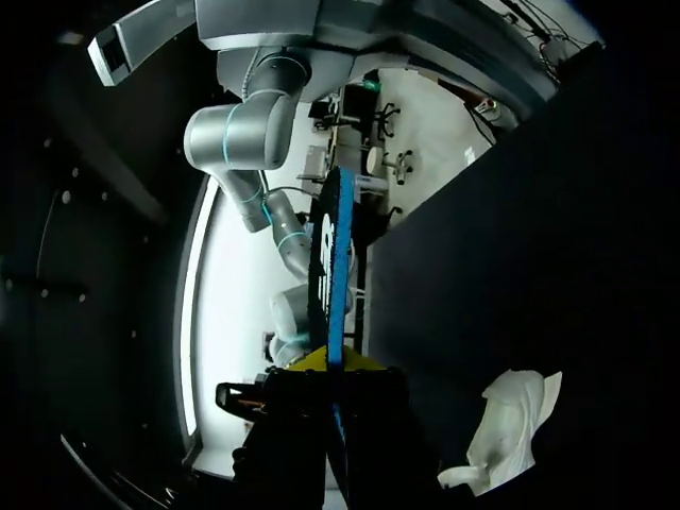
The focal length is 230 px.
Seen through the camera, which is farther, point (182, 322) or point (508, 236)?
point (182, 322)

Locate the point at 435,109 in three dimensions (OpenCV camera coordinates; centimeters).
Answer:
(96.0, -149.9, 171.5)

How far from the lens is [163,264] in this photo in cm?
243.2

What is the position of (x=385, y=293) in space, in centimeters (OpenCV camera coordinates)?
(17.1, 12.2, 80.8)

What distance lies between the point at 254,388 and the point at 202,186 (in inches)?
110.69

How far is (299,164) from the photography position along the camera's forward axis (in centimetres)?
347.0

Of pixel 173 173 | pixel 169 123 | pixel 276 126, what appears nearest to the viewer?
pixel 276 126

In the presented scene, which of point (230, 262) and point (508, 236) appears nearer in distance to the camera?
point (508, 236)

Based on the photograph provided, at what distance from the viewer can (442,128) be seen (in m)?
1.624

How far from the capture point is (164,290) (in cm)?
237.5

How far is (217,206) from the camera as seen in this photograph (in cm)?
307.8

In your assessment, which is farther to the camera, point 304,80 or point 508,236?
point 304,80

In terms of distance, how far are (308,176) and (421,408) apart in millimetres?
3294

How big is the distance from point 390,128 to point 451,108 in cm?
156.4

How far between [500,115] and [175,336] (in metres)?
3.669

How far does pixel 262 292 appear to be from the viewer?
294.9cm

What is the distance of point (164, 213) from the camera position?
235.1 centimetres

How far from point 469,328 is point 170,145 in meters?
3.749

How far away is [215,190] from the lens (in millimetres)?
2988

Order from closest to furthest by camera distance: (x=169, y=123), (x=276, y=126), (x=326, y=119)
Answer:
(x=276, y=126)
(x=169, y=123)
(x=326, y=119)

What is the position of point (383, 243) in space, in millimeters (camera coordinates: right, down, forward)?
(177, -67, 880)

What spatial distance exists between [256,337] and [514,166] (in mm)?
3145

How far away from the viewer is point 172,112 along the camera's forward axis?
1.971m
